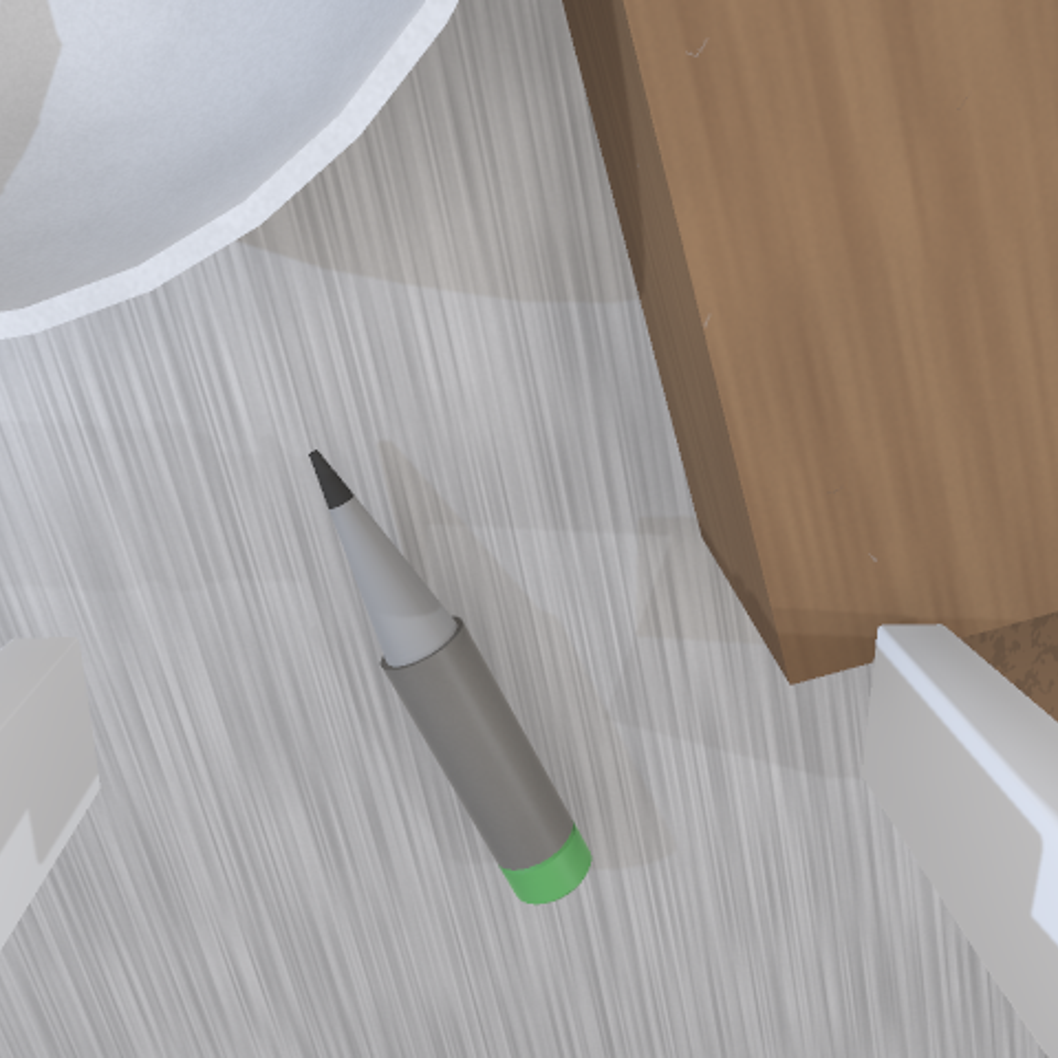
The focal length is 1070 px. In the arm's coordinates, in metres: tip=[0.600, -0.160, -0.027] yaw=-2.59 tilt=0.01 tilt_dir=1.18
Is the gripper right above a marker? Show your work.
Marker: pixel (459, 710)
Going straight down, the gripper lands at: (481, 547)
Gap right in the image: about -0.004 m
Gap up in the image: about -0.025 m
Image right, in the arm's axes = (cos(yaw), sin(yaw)) = (cos(-2.59), sin(-2.59)) = (-0.852, -0.524)
Image up, in the arm's axes = (-sin(yaw), cos(yaw)) = (0.524, -0.852)
Move = gap right * image right + gap up * image up = -0.004 * (-0.852, -0.524) + (-0.025) * (0.524, -0.852) = (-0.010, 0.023) m
Target = tip + move = (0.600, -0.160) + (-0.010, 0.023) = (0.590, -0.137) m
Length of the move = sqrt((-0.010)^2 + 0.023^2) = 0.025 m
Lined up (within 0.02 m)? 0.025 >= 0.02, so no
